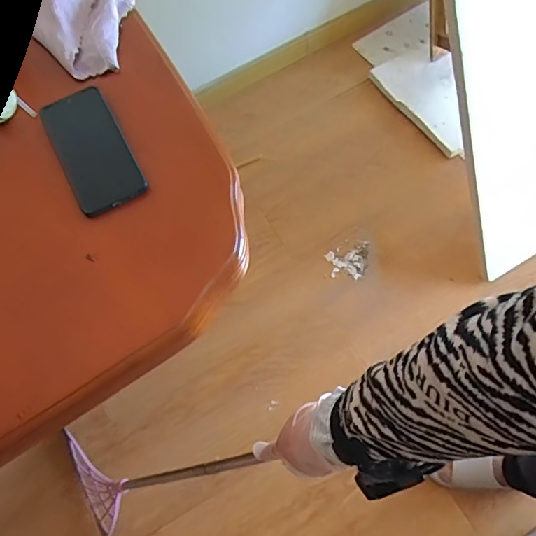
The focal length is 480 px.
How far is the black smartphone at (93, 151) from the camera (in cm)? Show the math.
Opposite edges: (67, 96), (117, 206)
Real size across the view ≈ 14.0 cm
Apparent size = √((117 − 67)² + (206 − 96)²) = 121 px
Distance from the camera = focal length × real size / apparent size = 480 × 14.0 / 121 = 55.5 cm
